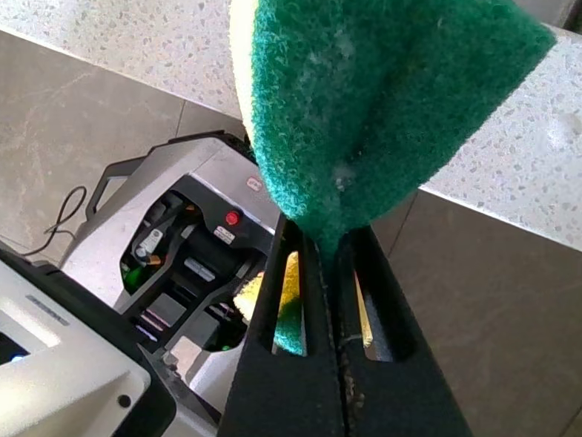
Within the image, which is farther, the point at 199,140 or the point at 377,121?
the point at 199,140

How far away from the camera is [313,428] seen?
0.072 metres

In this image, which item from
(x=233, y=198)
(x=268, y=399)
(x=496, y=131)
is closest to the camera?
(x=268, y=399)

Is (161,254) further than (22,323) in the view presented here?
Yes

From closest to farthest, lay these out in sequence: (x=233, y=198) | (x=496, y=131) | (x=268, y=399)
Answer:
(x=268, y=399), (x=496, y=131), (x=233, y=198)

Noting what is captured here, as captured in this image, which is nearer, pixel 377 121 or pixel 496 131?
pixel 377 121

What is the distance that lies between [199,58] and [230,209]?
0.794 meters

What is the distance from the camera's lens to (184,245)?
1.127 m

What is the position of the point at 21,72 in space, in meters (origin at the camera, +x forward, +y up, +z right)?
(1.448, 0.448, -0.829)

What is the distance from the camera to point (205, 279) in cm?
111.2

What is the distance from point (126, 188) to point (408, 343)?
1.123 meters

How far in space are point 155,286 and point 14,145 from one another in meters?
0.860

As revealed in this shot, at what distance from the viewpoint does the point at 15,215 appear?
1.606 meters

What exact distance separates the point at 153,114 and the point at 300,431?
1380mm

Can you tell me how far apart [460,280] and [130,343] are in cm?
109.6

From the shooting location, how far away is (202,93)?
29.6 centimetres

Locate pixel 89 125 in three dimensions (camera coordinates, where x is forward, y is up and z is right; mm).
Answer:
(1414, 275, -604)

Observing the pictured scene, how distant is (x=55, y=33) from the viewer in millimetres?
305

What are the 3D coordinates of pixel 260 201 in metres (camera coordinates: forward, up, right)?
(1.068, 0.035, -0.068)

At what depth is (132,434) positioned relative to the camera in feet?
1.298

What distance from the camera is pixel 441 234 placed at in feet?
4.386

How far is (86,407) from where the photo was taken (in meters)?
0.334

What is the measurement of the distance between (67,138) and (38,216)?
0.312m
